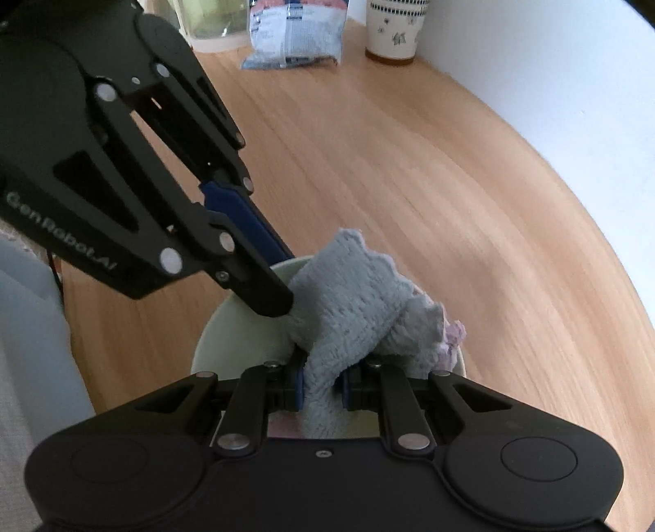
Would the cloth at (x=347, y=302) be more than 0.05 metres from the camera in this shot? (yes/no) yes
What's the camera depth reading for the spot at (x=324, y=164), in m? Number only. 0.224
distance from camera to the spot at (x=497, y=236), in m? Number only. 0.196
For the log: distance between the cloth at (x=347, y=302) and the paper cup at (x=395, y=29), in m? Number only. 0.305
